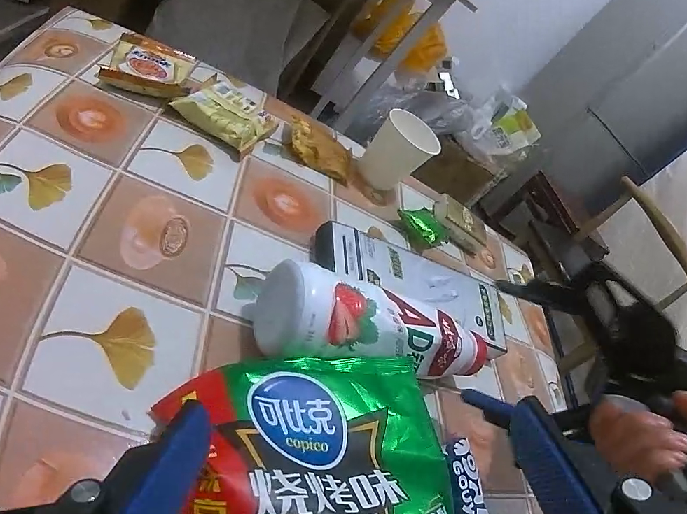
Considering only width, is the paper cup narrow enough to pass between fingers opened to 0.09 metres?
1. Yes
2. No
1. Yes
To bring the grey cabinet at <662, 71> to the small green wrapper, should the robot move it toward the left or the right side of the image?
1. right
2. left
2. left
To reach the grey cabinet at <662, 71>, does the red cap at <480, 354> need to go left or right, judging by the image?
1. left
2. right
2. right
